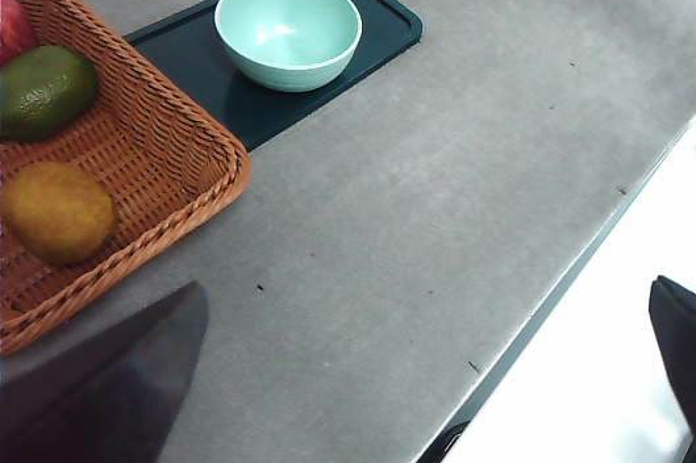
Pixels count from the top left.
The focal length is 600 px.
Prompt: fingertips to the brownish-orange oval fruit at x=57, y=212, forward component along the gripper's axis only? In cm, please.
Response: 22.7

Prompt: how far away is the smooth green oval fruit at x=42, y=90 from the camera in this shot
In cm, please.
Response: 41.7

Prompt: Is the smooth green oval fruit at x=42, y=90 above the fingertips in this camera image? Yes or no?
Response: Yes

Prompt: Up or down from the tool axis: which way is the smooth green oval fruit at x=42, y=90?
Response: down

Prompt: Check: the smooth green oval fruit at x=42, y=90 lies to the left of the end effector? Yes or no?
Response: Yes

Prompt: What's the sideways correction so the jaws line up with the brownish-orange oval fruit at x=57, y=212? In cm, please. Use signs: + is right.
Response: -23.0

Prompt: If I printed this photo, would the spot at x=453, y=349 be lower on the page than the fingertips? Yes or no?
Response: Yes

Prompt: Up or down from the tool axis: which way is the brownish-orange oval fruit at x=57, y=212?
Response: down

